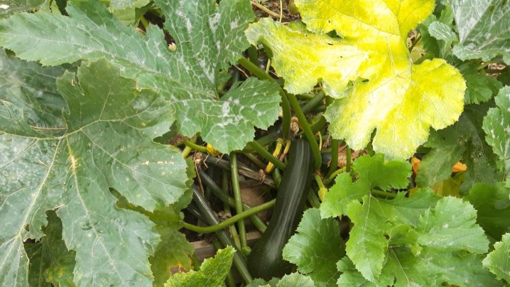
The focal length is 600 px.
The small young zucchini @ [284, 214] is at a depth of 0.984 metres.
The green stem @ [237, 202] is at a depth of 0.996 metres.
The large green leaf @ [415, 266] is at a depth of 0.858 metres.
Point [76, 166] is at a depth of 0.764 metres.
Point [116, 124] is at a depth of 0.750 metres.
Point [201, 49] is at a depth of 0.852 metres.
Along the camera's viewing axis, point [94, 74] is 0.717 metres out.
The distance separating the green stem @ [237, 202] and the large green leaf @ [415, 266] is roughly 0.319 metres.
